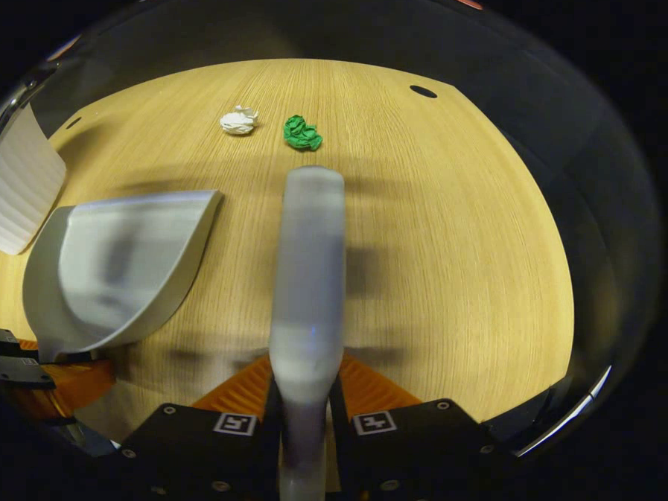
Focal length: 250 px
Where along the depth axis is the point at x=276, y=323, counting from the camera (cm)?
9.9
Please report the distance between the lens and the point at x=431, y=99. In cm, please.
31.8
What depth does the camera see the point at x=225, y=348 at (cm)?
13.3
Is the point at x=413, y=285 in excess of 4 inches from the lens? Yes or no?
yes
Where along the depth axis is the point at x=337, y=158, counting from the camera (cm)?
21.0
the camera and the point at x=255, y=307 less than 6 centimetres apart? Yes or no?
no
